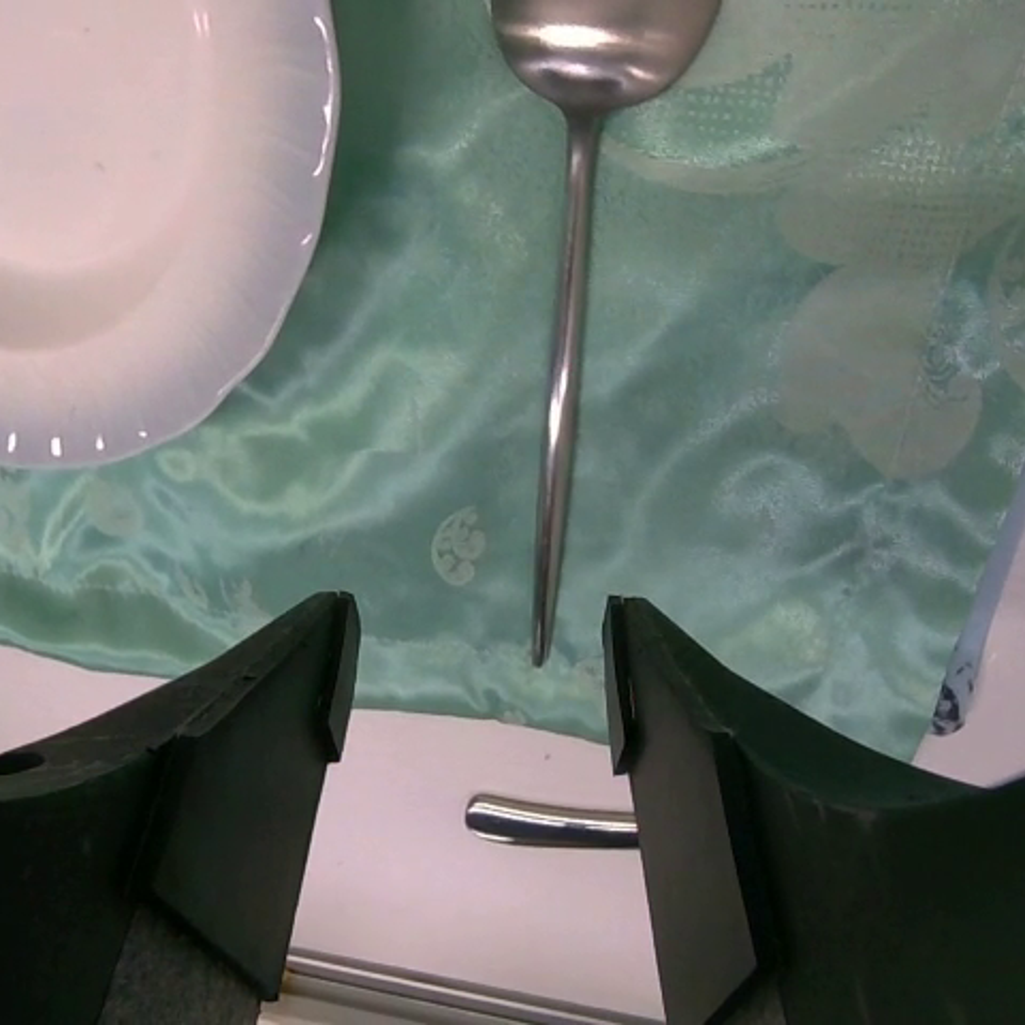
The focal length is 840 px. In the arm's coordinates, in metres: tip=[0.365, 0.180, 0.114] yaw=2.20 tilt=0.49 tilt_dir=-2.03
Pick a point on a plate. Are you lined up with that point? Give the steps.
Plate: pixel (43, 193)
Going straight down, the gripper lands at: (572, 438)
Gap right in the picture ≈ -0.145 m
Gap up in the picture ≈ 0.061 m
Picture right, in the arm's axes = (cos(yaw), sin(yaw)) = (cos(2.20), sin(2.20)) = (-0.589, 0.808)
Picture up, in the arm's axes = (-sin(yaw), cos(yaw)) = (-0.808, -0.589)
Move = gap right · picture right + gap up · picture up = -0.145 · (-0.589, 0.808) + 0.061 · (-0.808, -0.589) = (0.036, -0.153) m
Target = tip + move = (0.365, 0.180) + (0.036, -0.153) = (0.401, 0.027) m
Distance to move = √(0.036² + (-0.153)²) = 0.157 m
Lined up (within 0.02 m)? 0.157 ≥ 0.02, so no
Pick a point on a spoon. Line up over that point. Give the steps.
Spoon: pixel (560, 406)
Going straight down, the gripper lands at: (572, 438)
Gap right in the picture ≈ -0.004 m
Gap up in the picture ≈ 0.009 m
Picture right, in the arm's axes = (cos(yaw), sin(yaw)) = (cos(2.20), sin(2.20)) = (-0.589, 0.808)
Picture up, in the arm's axes = (-sin(yaw), cos(yaw)) = (-0.808, -0.589)
Move = gap right · picture right + gap up · picture up = -0.004 · (-0.589, 0.808) + 0.009 · (-0.808, -0.589) = (-0.005, -0.009) m
Target = tip + move = (0.365, 0.180) + (-0.005, -0.009) = (0.360, 0.171) m
Distance to move = √((-0.005)² + (-0.009)²) = 0.010 m
Already lined up (within 0.02 m)? 0.010 < 0.02, so yes
